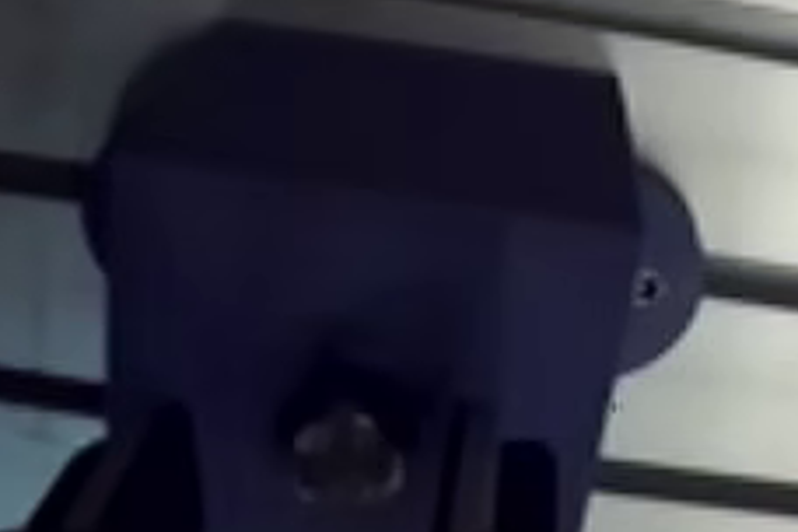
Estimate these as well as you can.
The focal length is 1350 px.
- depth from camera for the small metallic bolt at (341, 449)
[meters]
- 0.186 meters.
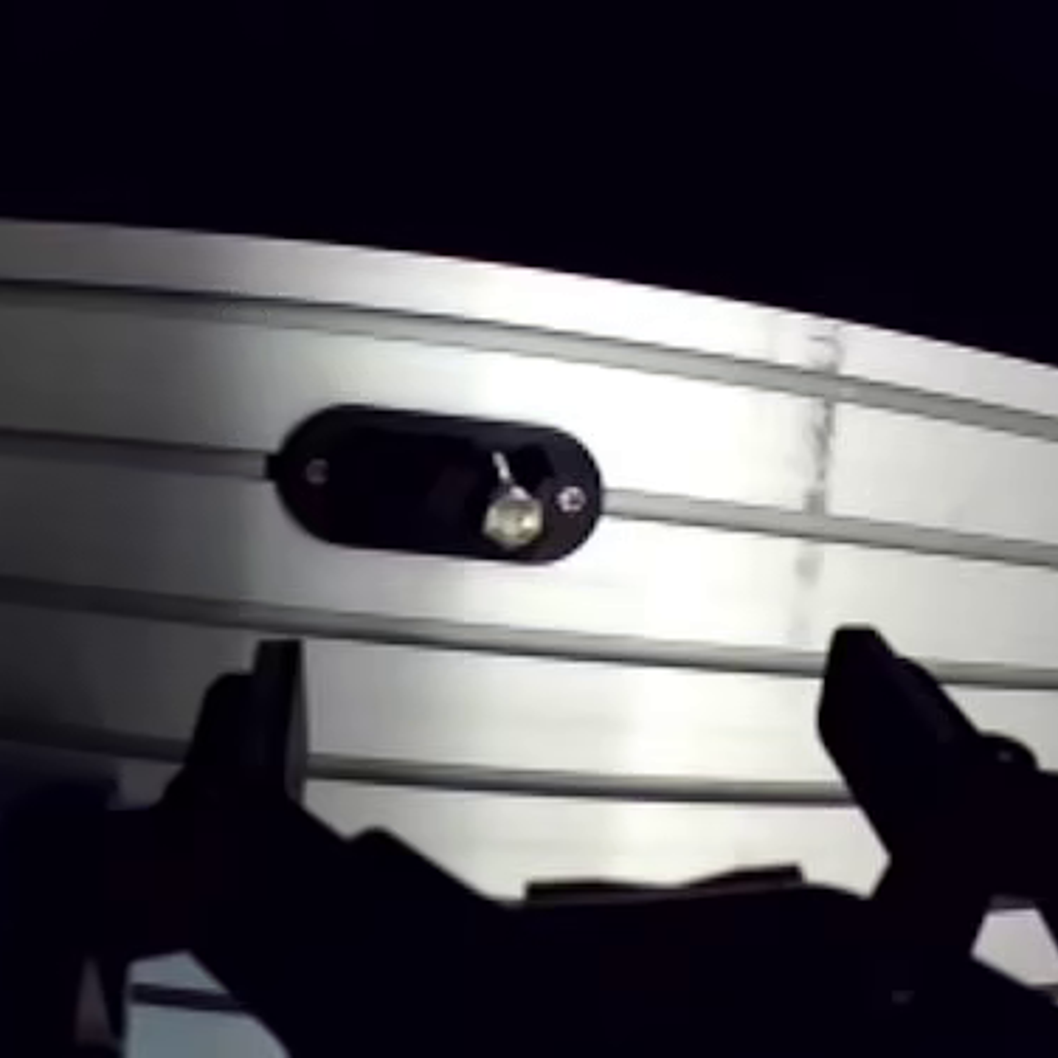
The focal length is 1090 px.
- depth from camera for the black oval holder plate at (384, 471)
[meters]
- 0.341 meters.
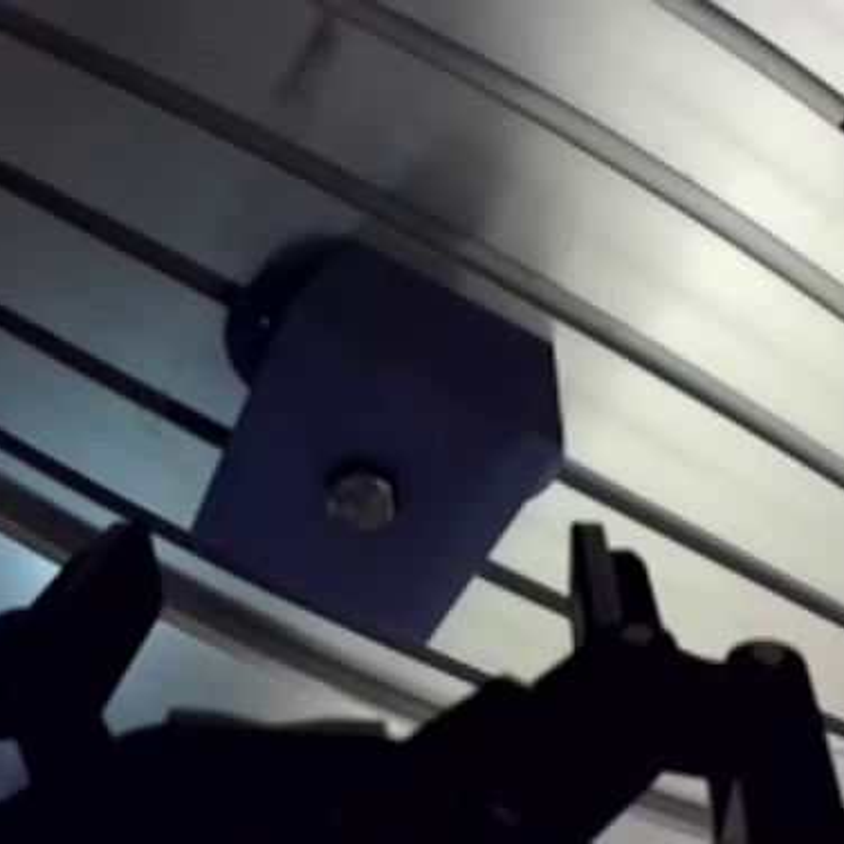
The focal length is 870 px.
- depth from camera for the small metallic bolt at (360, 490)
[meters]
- 0.214 meters.
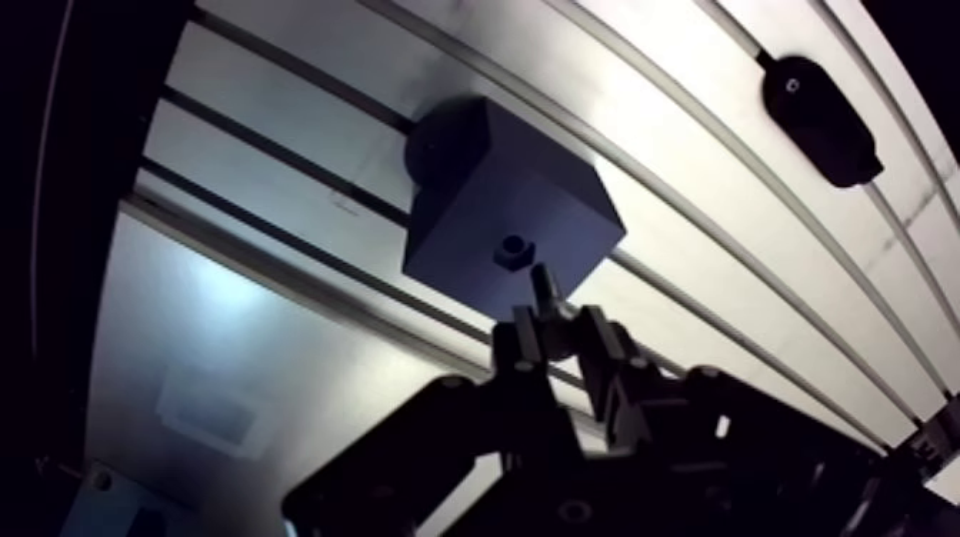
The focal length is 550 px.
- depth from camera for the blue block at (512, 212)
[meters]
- 0.233 meters.
